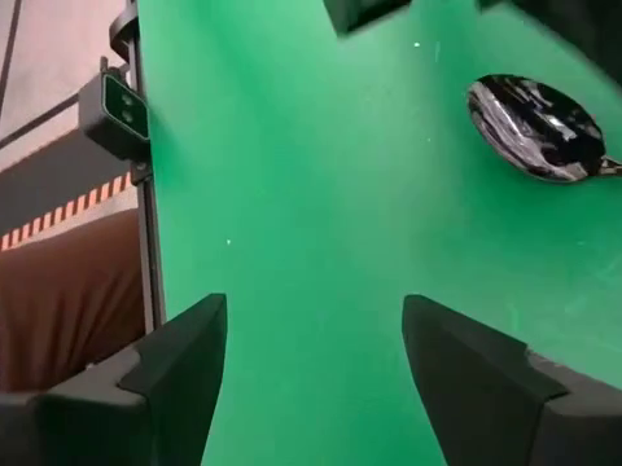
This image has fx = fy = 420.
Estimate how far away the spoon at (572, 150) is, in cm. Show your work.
Real size ≈ 3.1 cm
Endpoints: (551, 182), (593, 119)
Apparent size = √((593 − 551)² + (182 − 119)²) = 76 px
Depth = focal length × real size ÷ apparent size = 420 × 3.1 ÷ 76 = 17.1 cm
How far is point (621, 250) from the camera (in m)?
0.169
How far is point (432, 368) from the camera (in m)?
0.089
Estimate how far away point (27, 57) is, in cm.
234.9
